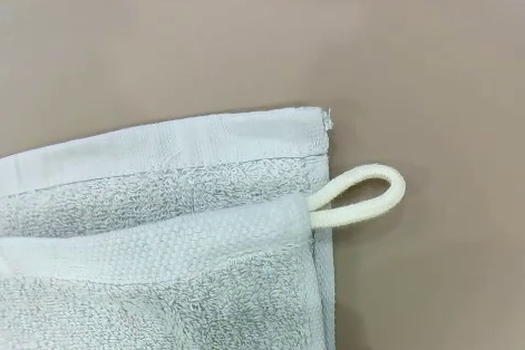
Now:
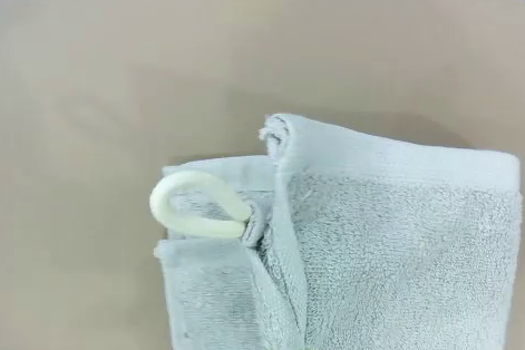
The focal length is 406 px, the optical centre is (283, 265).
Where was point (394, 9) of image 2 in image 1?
out of view
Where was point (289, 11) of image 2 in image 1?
[17, 11]
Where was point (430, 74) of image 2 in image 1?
[162, 31]
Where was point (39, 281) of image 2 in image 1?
out of view
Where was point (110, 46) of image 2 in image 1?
out of view
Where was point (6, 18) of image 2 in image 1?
out of view
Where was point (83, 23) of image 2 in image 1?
out of view
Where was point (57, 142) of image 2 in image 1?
out of view
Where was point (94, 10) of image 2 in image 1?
out of view
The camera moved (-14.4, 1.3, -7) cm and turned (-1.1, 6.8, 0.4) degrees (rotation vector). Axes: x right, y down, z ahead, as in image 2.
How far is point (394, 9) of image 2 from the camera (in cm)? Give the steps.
Same point in image 1: out of view, so can't triangulate
Estimated depth ≈ 18.7 cm
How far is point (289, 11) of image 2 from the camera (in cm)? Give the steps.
Same point in image 1: (17, 11)
Lens distortion: too large to triangulate
Estimated depth ≈ 18.5 cm
